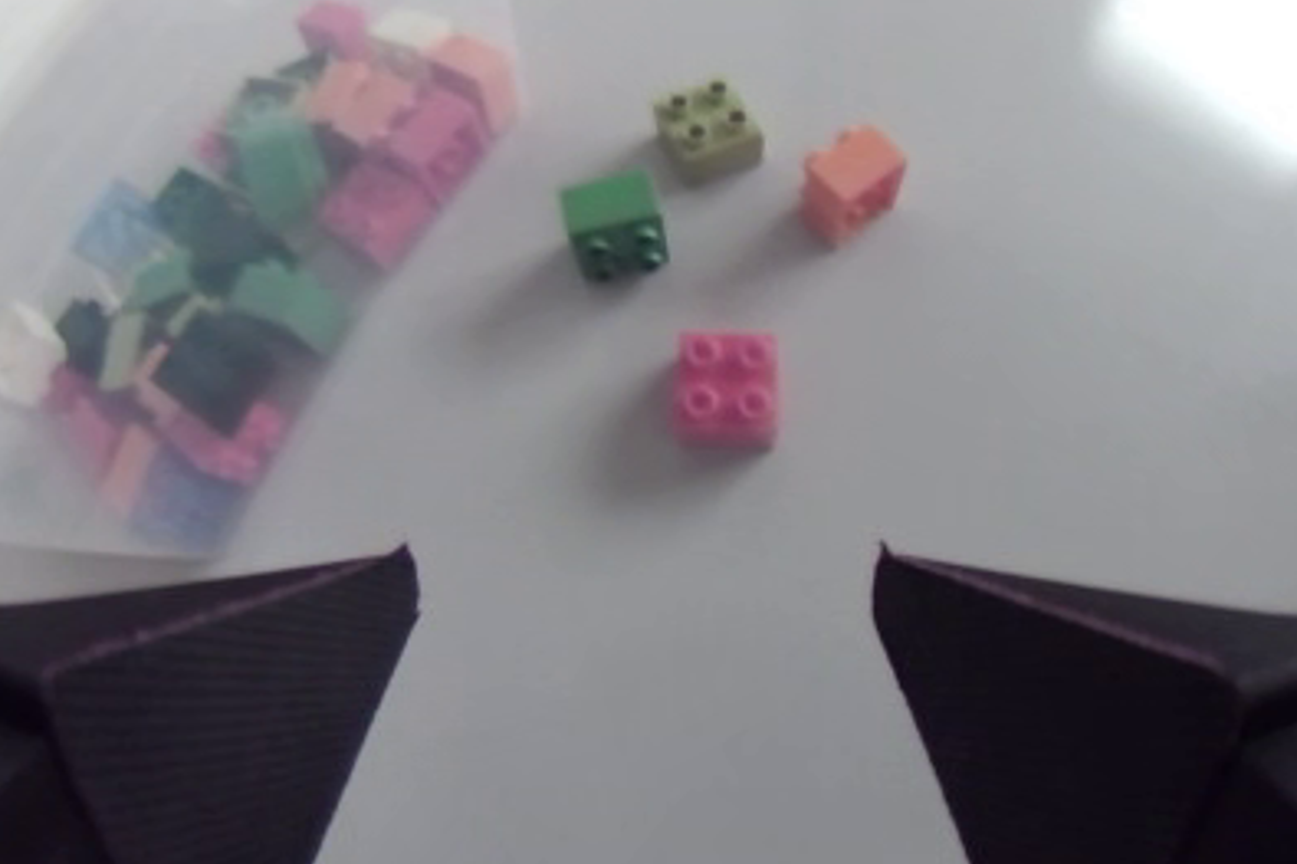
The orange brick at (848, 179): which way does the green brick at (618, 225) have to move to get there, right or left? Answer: Right.
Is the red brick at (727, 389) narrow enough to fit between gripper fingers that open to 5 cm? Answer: Yes.
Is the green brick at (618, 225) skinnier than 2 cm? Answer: No.
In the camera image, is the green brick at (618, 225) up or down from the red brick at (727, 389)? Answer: Up.
